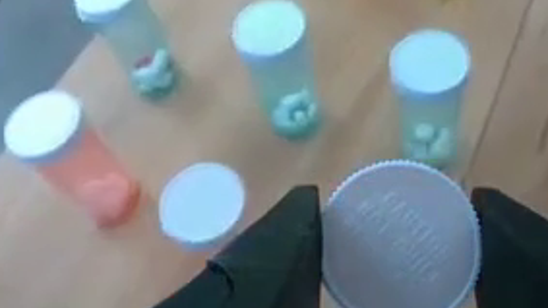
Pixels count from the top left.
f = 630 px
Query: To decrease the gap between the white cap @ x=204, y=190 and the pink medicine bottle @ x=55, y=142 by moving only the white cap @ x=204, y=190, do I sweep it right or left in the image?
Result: left
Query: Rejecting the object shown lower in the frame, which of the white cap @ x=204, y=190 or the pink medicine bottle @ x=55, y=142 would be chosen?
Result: the pink medicine bottle
